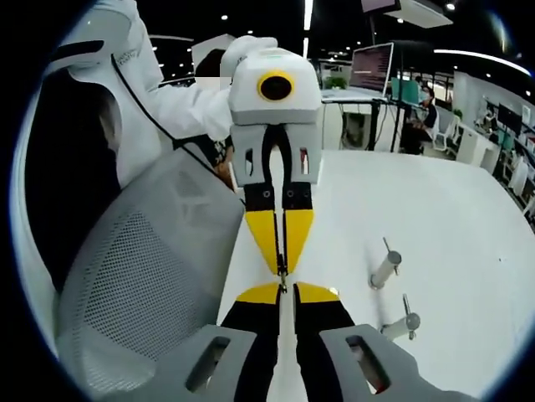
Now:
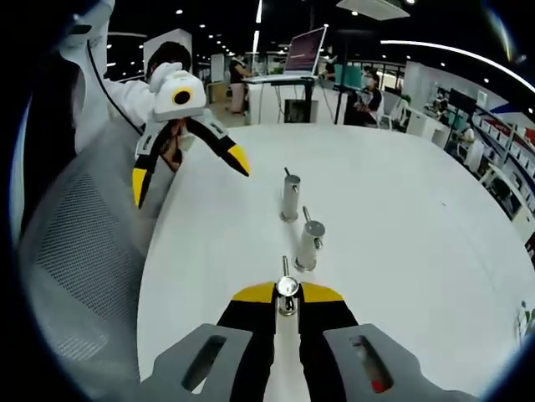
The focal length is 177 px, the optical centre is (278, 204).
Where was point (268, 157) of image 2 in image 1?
[348, 198]
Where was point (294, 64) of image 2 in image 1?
[359, 80]
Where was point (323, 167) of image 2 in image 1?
[402, 218]
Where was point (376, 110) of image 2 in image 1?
[432, 127]
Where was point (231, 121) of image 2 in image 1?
hidden
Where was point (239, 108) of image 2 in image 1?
hidden
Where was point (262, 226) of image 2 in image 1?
[347, 293]
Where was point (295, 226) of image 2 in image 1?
[378, 294]
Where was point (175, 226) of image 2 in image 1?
[251, 282]
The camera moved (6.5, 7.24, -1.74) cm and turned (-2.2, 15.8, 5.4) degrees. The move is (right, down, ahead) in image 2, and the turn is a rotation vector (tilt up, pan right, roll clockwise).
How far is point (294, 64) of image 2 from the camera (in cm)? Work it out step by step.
Same point in image 1: (359, 80)
Lens distortion: too large to triangulate
Depth ≈ 65.4 cm
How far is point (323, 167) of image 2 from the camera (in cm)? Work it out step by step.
Same point in image 1: (402, 218)
Lens distortion: too large to triangulate
Depth ≈ 35.9 cm
